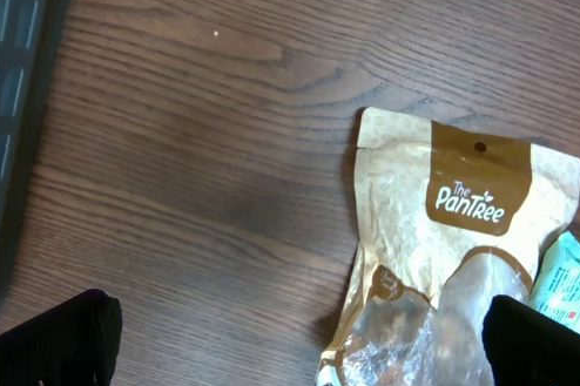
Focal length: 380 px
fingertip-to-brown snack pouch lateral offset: Right: 4.0 inches.
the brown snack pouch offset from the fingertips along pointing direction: 5.1 inches.
